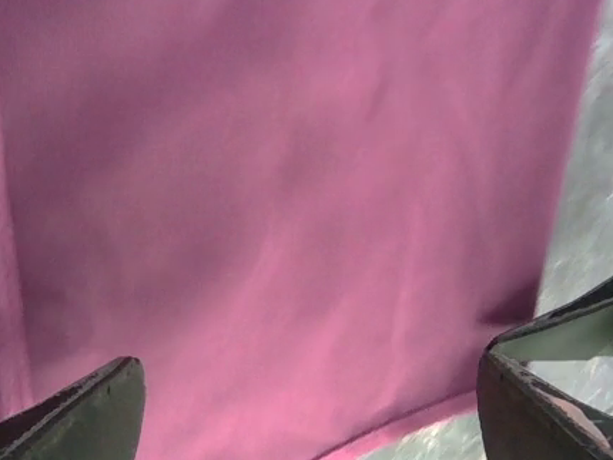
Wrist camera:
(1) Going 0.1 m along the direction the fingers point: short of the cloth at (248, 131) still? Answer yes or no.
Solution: No.
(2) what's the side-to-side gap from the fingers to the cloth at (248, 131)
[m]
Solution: 0.016 left
